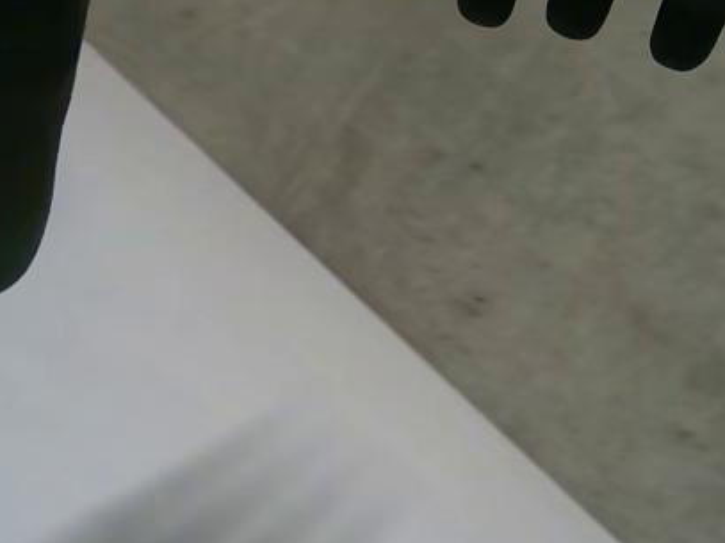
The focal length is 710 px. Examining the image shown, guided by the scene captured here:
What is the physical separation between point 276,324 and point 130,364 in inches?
6.14

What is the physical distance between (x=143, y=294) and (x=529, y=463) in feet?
1.21

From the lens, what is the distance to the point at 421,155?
64.2 cm

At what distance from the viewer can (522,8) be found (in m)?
0.59

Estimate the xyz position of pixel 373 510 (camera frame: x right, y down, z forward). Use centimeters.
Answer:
(0.6, 13.9, 41.9)

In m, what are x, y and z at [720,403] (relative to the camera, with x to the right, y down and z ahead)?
(0.291, 0.107, 0.569)

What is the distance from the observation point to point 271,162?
70.3cm

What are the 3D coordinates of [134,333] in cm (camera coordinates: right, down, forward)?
(-13.1, 3.5, 40.8)

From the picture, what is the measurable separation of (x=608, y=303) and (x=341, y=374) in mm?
239

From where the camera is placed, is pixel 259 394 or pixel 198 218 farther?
pixel 198 218

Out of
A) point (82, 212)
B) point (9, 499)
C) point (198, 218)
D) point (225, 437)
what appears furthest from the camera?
point (198, 218)

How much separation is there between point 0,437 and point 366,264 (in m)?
0.42

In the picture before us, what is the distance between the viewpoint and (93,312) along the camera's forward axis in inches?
15.71

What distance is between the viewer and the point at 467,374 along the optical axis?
0.65 meters

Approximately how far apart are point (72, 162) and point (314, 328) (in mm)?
223

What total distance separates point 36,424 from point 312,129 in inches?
17.06

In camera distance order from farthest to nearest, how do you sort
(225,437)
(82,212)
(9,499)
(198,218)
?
(198,218) > (82,212) > (225,437) > (9,499)

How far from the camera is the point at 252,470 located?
1.234ft

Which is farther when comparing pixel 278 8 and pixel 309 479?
pixel 278 8

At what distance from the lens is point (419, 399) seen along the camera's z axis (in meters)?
0.58

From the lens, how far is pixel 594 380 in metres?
0.60

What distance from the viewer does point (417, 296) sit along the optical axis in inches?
25.89
